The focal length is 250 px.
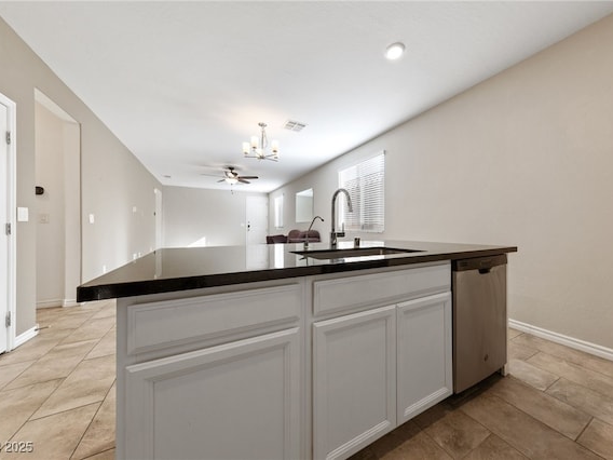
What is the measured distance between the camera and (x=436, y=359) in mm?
1242

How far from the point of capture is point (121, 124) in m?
3.87

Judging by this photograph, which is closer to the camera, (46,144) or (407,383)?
(407,383)

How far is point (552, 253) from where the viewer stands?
210 cm

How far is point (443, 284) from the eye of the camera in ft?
4.15

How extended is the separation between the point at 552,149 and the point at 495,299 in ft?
5.30

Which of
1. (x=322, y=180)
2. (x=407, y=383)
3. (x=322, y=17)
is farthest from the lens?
(x=322, y=180)

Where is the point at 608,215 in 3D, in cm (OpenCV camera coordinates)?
(228, -11, 179)

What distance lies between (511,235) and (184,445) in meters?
2.94

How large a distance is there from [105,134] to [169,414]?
179 inches

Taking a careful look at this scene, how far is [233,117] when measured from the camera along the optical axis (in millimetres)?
3513

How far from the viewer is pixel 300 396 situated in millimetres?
900

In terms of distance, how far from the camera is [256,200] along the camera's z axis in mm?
10144

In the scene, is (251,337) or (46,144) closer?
(251,337)

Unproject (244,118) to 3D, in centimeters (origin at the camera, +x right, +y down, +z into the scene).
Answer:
(-85, -155, 353)

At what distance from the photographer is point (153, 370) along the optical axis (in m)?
0.68

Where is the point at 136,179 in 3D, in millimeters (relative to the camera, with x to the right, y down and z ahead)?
(-3636, -1075, 5593)

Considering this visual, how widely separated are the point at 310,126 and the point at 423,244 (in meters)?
2.77

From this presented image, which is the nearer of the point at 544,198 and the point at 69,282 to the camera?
the point at 544,198

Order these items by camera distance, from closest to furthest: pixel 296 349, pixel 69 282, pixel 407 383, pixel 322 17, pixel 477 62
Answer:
pixel 296 349, pixel 407 383, pixel 322 17, pixel 477 62, pixel 69 282

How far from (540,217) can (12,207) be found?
446cm

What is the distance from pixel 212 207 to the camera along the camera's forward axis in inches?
373

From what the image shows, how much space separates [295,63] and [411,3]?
3.49 ft
